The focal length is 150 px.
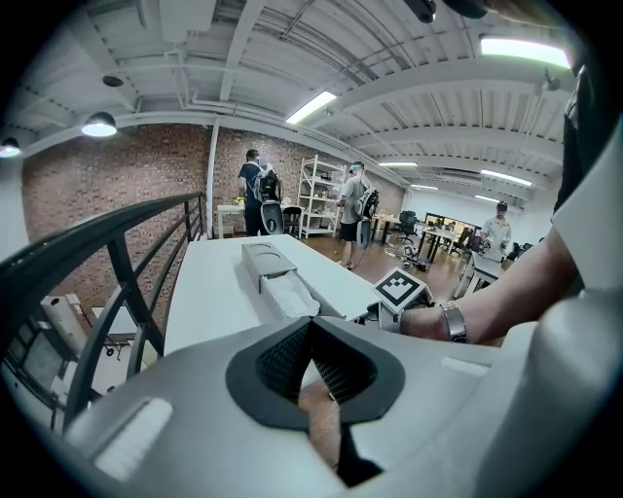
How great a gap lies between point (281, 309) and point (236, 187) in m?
3.095

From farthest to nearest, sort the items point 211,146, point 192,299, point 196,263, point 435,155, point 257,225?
point 435,155
point 211,146
point 257,225
point 196,263
point 192,299

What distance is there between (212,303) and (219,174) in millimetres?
2997

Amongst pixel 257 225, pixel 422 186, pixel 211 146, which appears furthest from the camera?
pixel 422 186

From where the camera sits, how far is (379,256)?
9.726 feet

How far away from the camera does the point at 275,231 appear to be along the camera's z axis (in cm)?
161.9

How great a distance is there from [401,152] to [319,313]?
511.7 centimetres

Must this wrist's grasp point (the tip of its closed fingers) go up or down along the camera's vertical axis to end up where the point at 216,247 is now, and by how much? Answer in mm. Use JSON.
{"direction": "up", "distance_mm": 48}

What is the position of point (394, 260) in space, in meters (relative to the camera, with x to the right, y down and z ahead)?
(1.760, 0.291, 2.833)

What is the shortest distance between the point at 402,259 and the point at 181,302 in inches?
139.25

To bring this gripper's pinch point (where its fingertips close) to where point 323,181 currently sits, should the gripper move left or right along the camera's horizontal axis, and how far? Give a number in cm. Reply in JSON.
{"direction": "right", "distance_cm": 28.2}

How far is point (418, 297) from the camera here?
0.184 meters

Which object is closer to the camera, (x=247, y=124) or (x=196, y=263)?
(x=196, y=263)

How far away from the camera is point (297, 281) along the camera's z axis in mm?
378

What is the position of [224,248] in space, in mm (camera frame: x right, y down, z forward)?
(-392, 10, 612)

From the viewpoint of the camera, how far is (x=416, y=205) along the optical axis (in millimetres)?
4942

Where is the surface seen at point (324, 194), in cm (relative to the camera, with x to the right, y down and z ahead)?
(33.4, -126.6, 342.1)

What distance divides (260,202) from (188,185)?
71.84 inches

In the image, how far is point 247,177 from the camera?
149.6 centimetres

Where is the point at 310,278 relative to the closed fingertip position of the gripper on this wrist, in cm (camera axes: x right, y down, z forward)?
(-1.1, 5.6, 38.0)

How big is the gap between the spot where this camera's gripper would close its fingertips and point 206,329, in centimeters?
28.4

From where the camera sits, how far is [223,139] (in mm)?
2173

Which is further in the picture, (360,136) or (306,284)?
(360,136)

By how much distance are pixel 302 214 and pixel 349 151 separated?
2364 millimetres

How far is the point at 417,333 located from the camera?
0.153 meters

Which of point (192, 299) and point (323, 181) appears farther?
point (323, 181)

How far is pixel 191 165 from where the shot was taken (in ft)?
6.626
